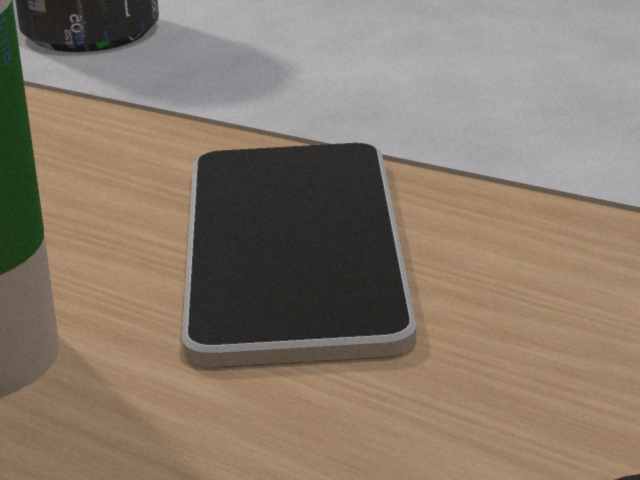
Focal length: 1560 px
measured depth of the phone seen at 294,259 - 52 cm
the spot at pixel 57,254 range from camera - 55 cm
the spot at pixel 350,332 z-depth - 48 cm
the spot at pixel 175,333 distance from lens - 50 cm
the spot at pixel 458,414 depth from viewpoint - 45 cm
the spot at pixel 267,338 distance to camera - 48 cm
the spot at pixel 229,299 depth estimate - 50 cm
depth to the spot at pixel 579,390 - 46 cm
